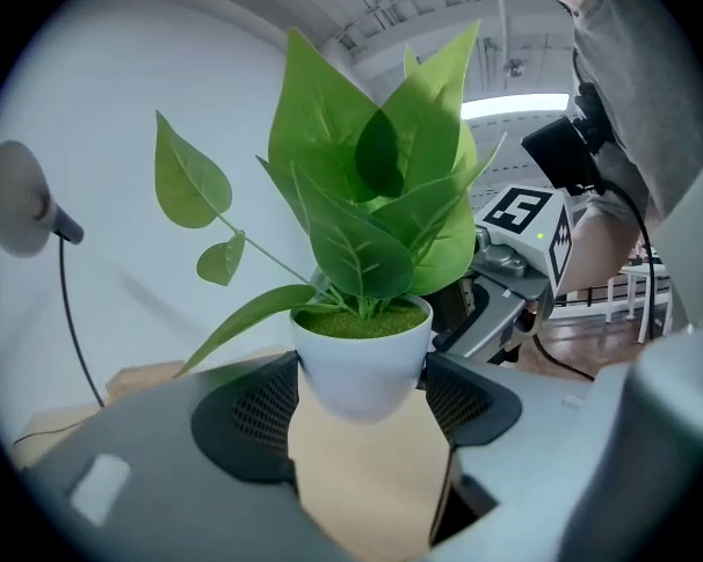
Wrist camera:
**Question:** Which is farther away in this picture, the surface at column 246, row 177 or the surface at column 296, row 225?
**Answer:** the surface at column 296, row 225

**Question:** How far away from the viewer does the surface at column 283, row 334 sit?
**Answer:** 0.728 m

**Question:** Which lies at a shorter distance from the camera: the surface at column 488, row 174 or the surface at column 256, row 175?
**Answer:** the surface at column 256, row 175

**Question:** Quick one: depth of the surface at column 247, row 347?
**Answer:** 0.598 m

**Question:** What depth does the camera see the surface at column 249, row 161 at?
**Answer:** 0.598 m

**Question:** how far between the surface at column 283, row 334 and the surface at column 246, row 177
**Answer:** 0.682 m

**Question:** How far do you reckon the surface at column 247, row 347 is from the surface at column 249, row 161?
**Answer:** 0.759 m

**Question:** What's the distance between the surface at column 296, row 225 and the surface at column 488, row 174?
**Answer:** 4.686 m

